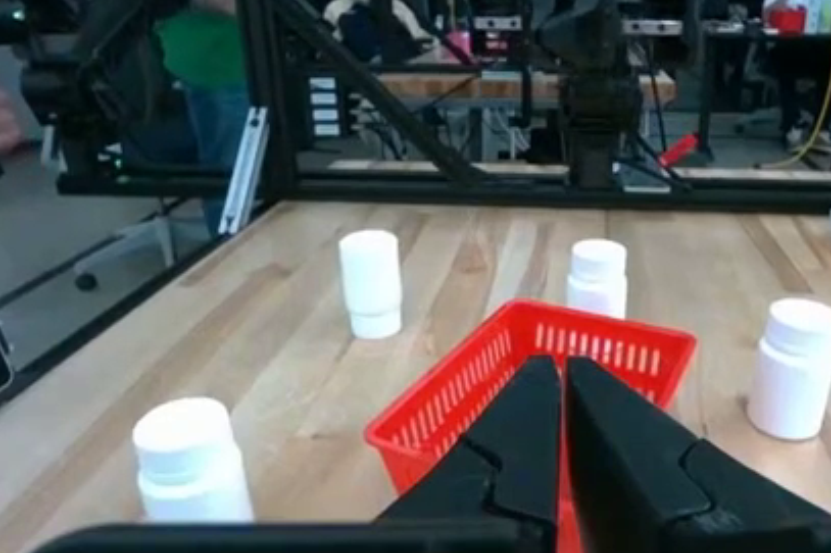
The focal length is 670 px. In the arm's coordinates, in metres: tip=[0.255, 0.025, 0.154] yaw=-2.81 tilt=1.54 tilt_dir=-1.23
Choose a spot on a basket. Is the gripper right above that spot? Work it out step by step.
Basket: at (450, 396)
Spot straight below the gripper: below the picture
Error right in the picture ≈ -0.048 m
Error up in the picture ≈ 0.186 m
Picture right, in the arm's axes = (cos(yaw), sin(yaw)) = (cos(-2.81), sin(-2.81)) = (-0.946, -0.326)
Picture up, in the arm's axes = (-sin(yaw), cos(yaw)) = (0.326, -0.946)
Move = error right · picture right + error up · picture up = -0.048 · (-0.946, -0.326) + 0.186 · (0.326, -0.946) = (0.106, -0.160) m
Goal = tip + move = (0.255, 0.025) + (0.106, -0.160) = (0.361, -0.135) m
Length of the move = √(0.106² + (-0.160)²) = 0.192 m
Lined up (within 0.02 m)? 0.192 ≥ 0.02, so no
